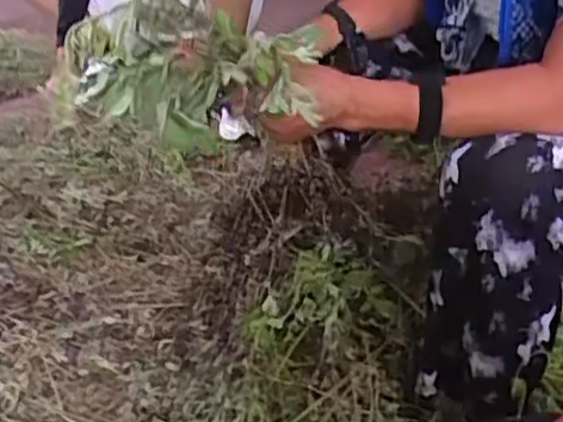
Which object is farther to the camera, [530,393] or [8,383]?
[8,383]

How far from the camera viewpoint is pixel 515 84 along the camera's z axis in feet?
2.267

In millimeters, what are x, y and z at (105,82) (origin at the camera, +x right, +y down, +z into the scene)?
(-135, -98, 584)

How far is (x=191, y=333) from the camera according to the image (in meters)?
1.089

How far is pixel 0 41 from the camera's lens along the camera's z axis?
2.334 m

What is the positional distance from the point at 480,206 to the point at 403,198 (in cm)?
47.3

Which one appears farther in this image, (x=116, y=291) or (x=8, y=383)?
(x=116, y=291)

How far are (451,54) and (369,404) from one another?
45.9 cm

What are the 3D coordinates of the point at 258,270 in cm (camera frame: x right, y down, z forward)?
(-3.2, 8.1, 104.9)

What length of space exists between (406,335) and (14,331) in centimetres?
56.0

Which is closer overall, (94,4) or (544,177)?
(544,177)

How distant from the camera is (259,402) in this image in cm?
85.5

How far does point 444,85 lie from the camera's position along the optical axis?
726 millimetres

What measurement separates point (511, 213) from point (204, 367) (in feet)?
1.676

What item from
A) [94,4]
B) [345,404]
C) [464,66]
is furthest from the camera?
[94,4]

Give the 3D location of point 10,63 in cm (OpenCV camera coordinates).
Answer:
(-83.3, -45.2, 233.4)

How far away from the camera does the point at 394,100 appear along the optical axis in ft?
2.277

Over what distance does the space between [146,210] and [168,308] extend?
343 mm

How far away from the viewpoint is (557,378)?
91.1 cm

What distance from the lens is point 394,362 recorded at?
898 mm

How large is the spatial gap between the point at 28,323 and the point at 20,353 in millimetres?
54

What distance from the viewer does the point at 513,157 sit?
692 millimetres

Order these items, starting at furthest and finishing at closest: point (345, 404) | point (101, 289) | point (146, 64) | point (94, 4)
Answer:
point (94, 4) > point (101, 289) > point (345, 404) > point (146, 64)
